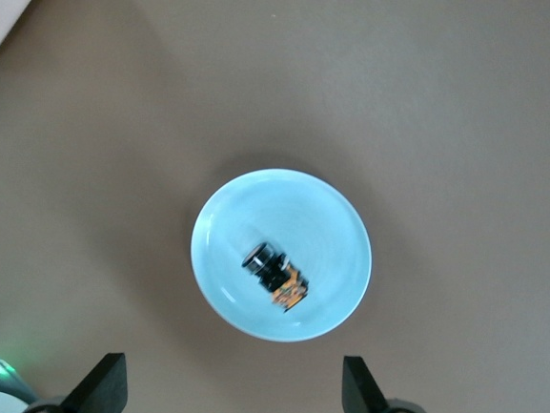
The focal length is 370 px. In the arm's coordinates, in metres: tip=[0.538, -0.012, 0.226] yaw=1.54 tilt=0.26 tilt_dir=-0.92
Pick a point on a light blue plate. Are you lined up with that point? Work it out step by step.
Light blue plate: at (286, 209)
Where the gripper would land: (294, 228)
Gap right in the image ≈ -0.009 m
Gap up in the image ≈ 0.020 m
Image right, in the arm's axes = (cos(yaw), sin(yaw)) = (cos(1.54), sin(1.54)) = (0.031, 1.000)
Image up, in the arm's axes = (-sin(yaw), cos(yaw)) = (-1.000, 0.031)
Move = gap right · image right + gap up · image up = -0.009 · (0.031, 1.000) + 0.020 · (-1.000, 0.031) = (-0.020, -0.008) m
Target = tip + move = (0.538, -0.012) + (-0.020, -0.008) = (0.518, -0.020) m
Distance to move = √((-0.020)² + (-0.008)²) = 0.022 m
Lined up (within 0.02 m)? 0.022 ≥ 0.02, so no
